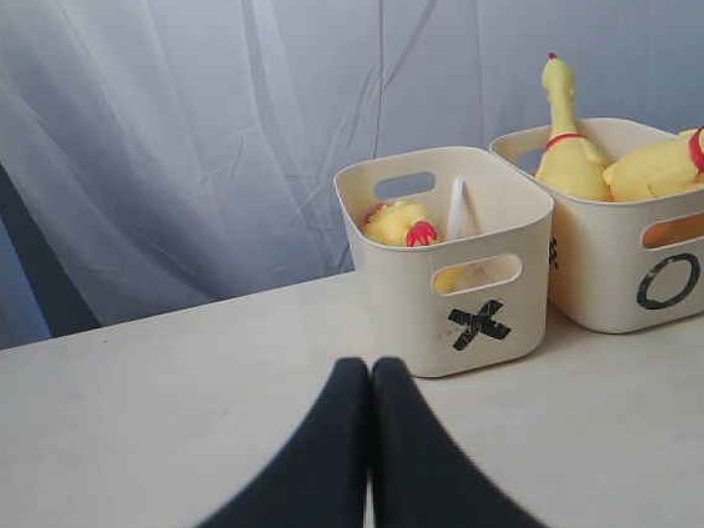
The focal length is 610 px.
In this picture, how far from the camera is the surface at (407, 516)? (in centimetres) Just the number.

6.9

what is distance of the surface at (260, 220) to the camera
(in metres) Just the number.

0.915

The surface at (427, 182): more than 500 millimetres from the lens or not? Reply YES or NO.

YES

